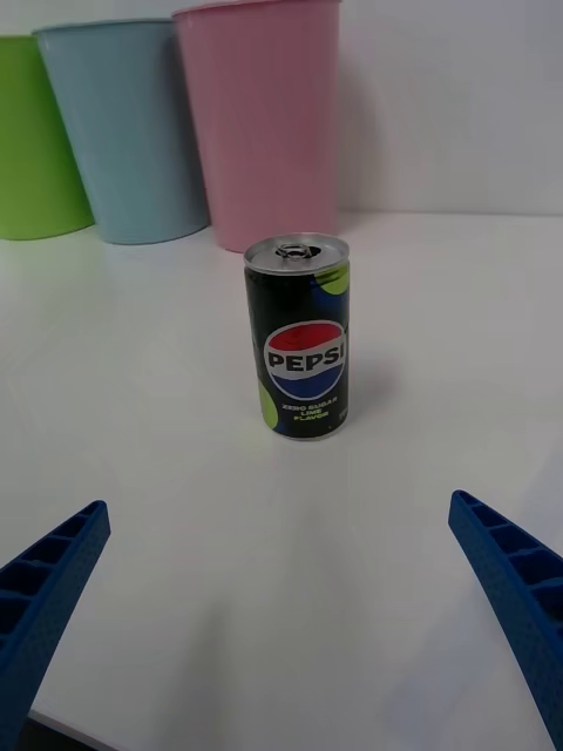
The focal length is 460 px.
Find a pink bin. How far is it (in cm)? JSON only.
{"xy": [263, 97], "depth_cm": 42.2}
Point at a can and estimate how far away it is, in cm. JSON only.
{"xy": [298, 300], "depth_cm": 21.4}
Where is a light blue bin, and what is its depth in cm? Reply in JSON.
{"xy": [123, 106], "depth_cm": 48.5}
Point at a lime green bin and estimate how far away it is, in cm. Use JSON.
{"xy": [40, 181], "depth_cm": 59.0}
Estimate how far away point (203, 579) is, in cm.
19.9
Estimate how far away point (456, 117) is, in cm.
52.0
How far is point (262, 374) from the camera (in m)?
0.253
